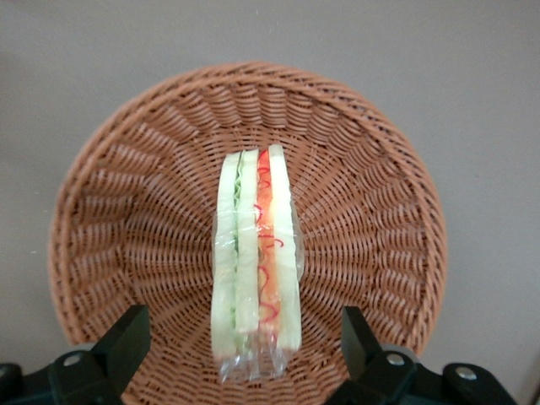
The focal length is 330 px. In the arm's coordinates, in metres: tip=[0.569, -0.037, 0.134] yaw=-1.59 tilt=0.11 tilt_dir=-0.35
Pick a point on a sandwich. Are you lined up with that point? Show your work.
Sandwich: at (255, 261)
Going straight down, the gripper lands at: (248, 303)
Gap right in the picture ≈ 0.004 m
Gap up in the picture ≈ 0.018 m
Picture right, in the arm's axes = (cos(yaw), sin(yaw)) = (cos(-1.59), sin(-1.59)) = (-0.019, -1.000)
Picture up, in the arm's axes = (-sin(yaw), cos(yaw)) = (1.000, -0.019)
Move = gap right × picture right + gap up × picture up = 0.004 × (-0.019, -1.000) + 0.018 × (1.000, -0.019) = (0.018, -0.004) m
New position = tip + move = (0.569, -0.037) + (0.018, -0.004) = (0.587, -0.041) m
Distance to move = √(0.018² + (-0.004)²) = 0.018 m
Lined up (within 0.02 m)? 0.018 < 0.02, so yes
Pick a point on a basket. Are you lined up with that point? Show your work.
Basket: at (136, 218)
Going straight down, the gripper lands at: (248, 303)
Gap right in the picture ≈ -0.099 m
Gap up in the picture ≈ 0.035 m
Picture right, in the arm's axes = (cos(yaw), sin(yaw)) = (cos(-1.59), sin(-1.59)) = (-0.019, -1.000)
Picture up, in the arm's axes = (-sin(yaw), cos(yaw)) = (1.000, -0.019)
Move = gap right × picture right + gap up × picture up = -0.099 × (-0.019, -1.000) + 0.035 × (1.000, -0.019) = (0.037, 0.098) m
New position = tip + move = (0.569, -0.037) + (0.037, 0.098) = (0.606, 0.061) m
Distance to move = √(0.037² + 0.098²) = 0.105 m
Lined up (within 0.02 m)? 0.105 ≥ 0.02, so no
